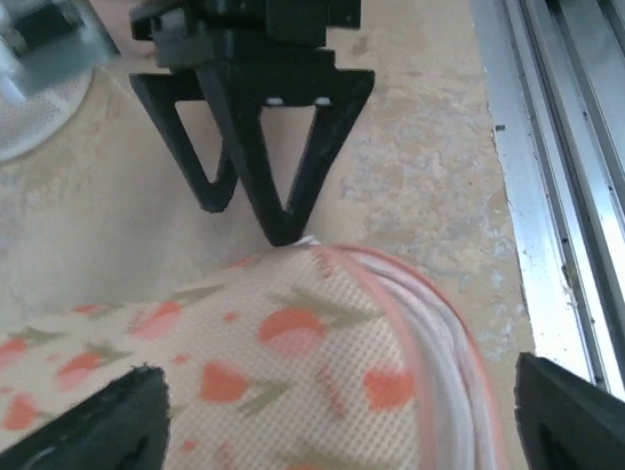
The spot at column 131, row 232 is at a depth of 345 millimeters.
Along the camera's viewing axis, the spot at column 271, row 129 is 341 millimeters out.
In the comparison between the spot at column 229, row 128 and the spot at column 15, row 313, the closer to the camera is the spot at column 229, row 128.
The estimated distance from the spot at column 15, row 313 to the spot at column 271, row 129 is 240 millimeters.
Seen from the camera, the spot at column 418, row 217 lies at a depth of 263 millimeters.
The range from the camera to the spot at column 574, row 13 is 299 millimeters.
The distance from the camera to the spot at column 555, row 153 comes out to 256 millimeters.
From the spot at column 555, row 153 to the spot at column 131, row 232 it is 299 millimeters.
